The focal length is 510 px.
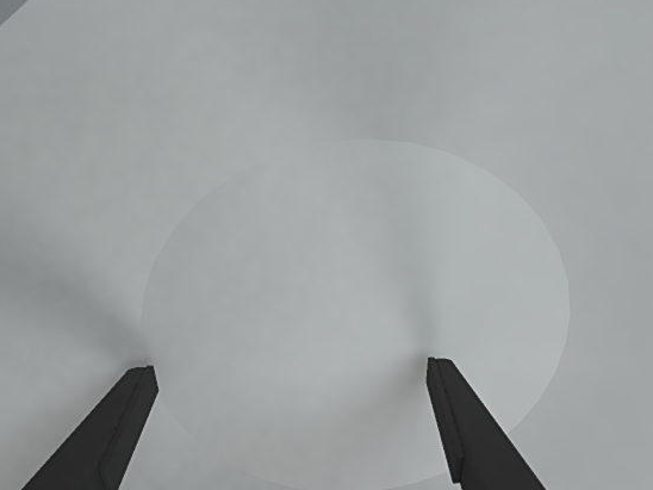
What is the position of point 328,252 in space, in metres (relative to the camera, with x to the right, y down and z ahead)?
(0.001, 0.002, 0.127)

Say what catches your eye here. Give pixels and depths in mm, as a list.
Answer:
- plate (350, 243): 126 mm

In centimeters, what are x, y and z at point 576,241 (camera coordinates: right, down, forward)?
(6.3, -0.1, 12.5)

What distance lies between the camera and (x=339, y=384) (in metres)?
0.15

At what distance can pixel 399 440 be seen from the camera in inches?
6.14

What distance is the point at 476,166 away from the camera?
118 millimetres

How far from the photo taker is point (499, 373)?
145 millimetres

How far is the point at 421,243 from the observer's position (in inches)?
4.98

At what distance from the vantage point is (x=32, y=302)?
12.0cm

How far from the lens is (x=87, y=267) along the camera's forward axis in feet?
0.40

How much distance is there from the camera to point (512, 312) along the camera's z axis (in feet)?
0.45
